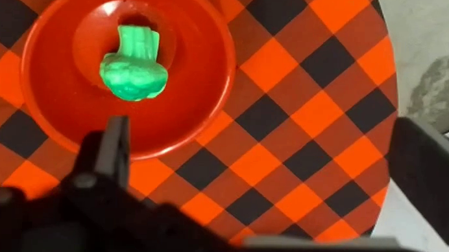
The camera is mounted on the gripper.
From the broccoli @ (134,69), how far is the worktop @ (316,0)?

approx. 17.2 centimeters

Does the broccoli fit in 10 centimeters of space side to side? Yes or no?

yes

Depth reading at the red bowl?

approx. 40.2 centimeters

